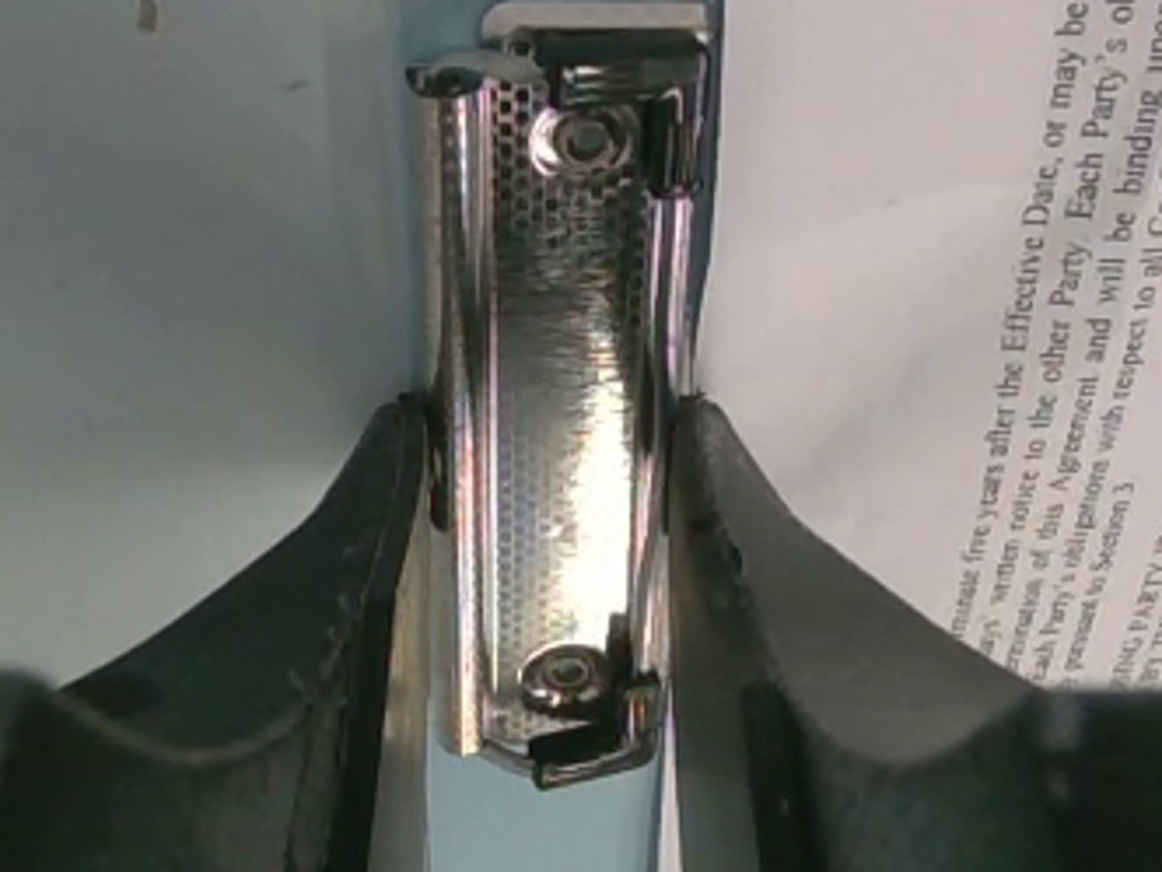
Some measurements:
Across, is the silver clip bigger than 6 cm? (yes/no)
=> No
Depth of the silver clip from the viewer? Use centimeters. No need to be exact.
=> 13
